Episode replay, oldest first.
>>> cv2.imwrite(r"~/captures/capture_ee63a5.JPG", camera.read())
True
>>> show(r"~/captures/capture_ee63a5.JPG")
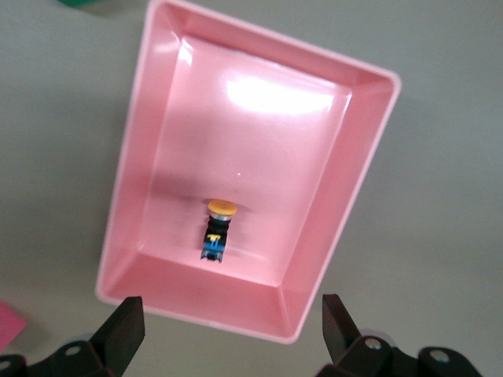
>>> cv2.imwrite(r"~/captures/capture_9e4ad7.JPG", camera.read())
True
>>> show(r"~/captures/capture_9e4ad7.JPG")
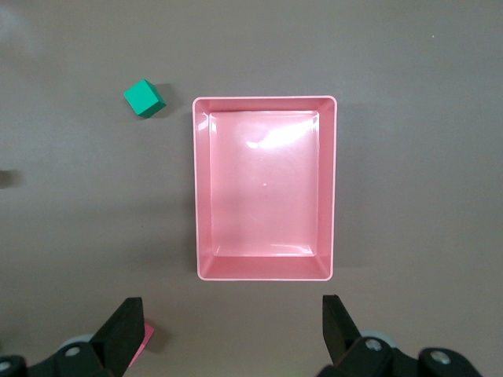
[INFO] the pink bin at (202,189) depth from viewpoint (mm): 571
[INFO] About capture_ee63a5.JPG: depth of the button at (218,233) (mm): 393
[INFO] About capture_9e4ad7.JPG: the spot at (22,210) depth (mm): 642
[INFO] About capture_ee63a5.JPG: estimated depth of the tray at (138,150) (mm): 339
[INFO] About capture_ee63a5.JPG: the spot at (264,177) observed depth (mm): 409
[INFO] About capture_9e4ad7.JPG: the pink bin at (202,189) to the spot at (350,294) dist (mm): 381
